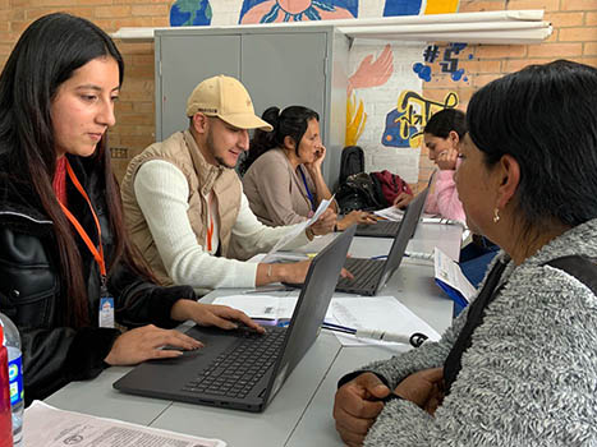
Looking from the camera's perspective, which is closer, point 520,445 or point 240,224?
point 520,445

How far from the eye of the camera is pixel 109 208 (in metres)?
1.54

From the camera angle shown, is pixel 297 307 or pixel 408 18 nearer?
pixel 297 307

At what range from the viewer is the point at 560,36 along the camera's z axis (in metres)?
4.44

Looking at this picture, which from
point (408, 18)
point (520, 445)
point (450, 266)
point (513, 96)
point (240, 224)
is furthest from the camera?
point (408, 18)

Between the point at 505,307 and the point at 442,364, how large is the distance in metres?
0.47

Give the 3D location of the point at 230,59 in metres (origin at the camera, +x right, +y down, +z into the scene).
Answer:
(-0.49, -1.18, 4.41)

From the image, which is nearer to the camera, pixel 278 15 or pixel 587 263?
pixel 587 263

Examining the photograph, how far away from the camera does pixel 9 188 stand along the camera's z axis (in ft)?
4.00

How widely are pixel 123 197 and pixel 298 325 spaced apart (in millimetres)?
1345

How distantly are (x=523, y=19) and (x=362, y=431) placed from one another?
399 centimetres

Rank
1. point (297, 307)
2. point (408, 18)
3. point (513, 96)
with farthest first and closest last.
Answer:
point (408, 18), point (297, 307), point (513, 96)

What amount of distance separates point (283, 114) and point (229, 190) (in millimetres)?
1427

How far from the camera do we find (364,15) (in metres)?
4.71

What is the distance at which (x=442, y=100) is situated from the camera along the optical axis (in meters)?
4.70

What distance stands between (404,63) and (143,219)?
316cm

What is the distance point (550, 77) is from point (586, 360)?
369mm

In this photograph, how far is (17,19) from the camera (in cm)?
531

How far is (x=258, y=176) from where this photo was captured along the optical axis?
334 cm

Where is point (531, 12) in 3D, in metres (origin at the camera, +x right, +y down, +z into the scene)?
(1.57, -1.43, 4.23)

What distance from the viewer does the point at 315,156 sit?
3811 millimetres

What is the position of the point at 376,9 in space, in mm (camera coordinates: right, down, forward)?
(588, -1619, 4686)

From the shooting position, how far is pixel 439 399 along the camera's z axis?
1.08m
